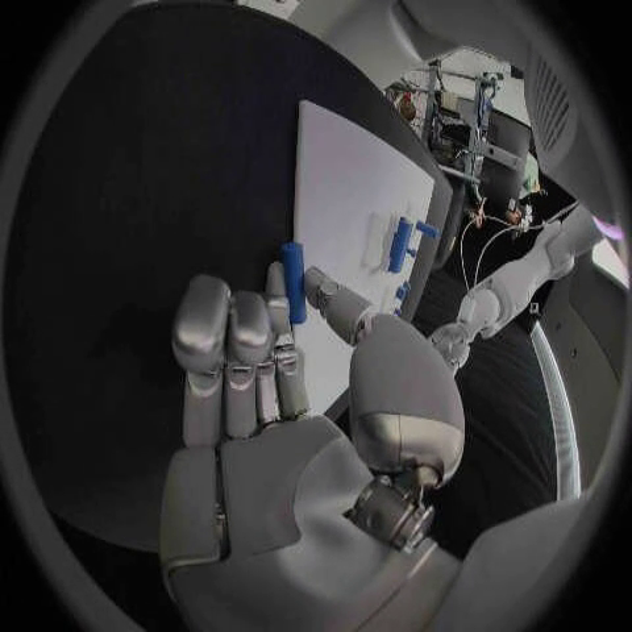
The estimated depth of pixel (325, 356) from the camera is 243 millimetres.
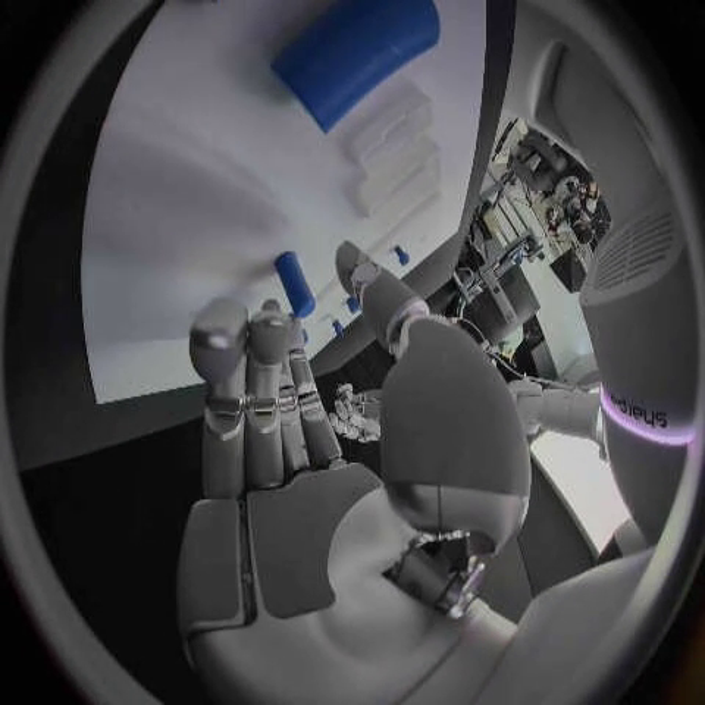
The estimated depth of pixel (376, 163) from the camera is 115 millimetres.
